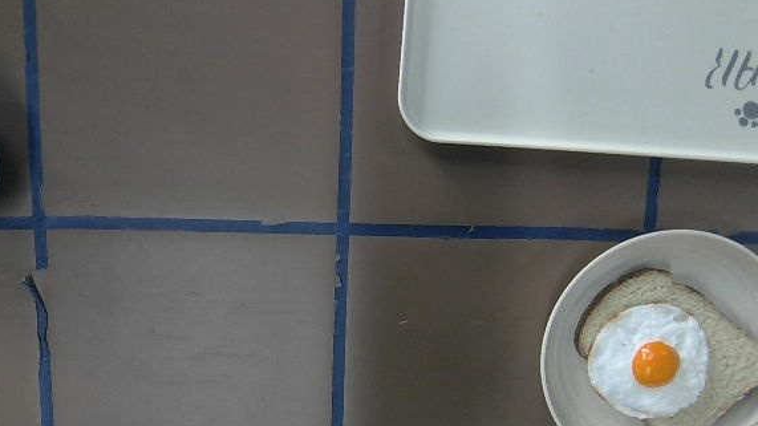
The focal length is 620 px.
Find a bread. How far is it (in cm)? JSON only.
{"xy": [733, 372], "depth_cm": 47.7}
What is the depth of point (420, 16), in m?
0.458
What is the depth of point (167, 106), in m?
0.472
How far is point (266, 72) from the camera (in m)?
0.467
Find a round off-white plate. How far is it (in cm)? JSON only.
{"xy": [702, 260], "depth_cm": 47.4}
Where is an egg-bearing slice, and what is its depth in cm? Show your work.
Position in the image: (649, 356)
Edges: (588, 360), (708, 360)
Size in the image = 708 - 588 = 120 px
Real size ≈ 9.1 cm
Depth = focal length × real size / size in the image = 620 × 9.1 / 120 = 47.0 cm
